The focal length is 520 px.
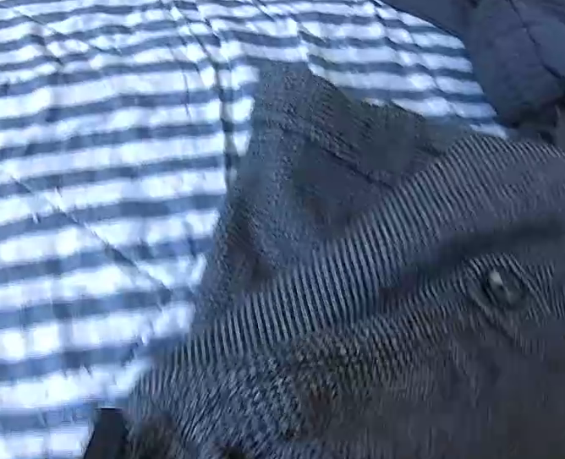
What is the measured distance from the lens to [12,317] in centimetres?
17.8

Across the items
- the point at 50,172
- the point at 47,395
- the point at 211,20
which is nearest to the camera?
the point at 47,395

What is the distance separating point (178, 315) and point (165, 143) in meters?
0.08

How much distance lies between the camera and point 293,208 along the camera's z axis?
22.9cm

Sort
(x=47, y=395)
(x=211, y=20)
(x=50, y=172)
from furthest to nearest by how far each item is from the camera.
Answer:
(x=211, y=20) → (x=50, y=172) → (x=47, y=395)

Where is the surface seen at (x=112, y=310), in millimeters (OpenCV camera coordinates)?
(-64, 31, 191)

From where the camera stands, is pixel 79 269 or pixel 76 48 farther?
pixel 76 48

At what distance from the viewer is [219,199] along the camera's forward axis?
0.23 meters

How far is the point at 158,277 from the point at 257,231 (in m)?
0.05

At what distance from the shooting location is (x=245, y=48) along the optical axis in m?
0.28

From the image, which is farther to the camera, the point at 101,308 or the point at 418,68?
the point at 418,68

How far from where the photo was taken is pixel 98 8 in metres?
0.27

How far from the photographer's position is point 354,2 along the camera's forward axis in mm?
340

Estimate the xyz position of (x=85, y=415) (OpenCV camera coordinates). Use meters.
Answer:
(-0.069, 0.066, 0.170)

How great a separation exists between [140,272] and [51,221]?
44 mm

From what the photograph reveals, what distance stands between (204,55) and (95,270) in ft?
0.45

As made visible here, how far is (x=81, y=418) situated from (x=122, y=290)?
5.2cm

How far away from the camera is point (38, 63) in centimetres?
24.0

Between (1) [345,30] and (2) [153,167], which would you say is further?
(1) [345,30]

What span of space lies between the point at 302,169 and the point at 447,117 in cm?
11.9

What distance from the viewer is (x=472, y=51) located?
13.41 inches

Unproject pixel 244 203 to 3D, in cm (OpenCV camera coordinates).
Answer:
(-1.6, -1.2, 23.1)

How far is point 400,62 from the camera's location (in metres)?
0.32
